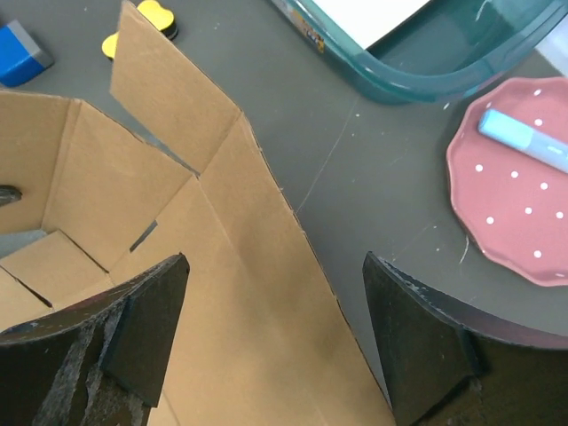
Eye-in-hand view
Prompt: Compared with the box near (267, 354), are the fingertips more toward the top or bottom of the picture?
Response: top

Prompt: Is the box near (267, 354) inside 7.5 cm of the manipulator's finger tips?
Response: yes

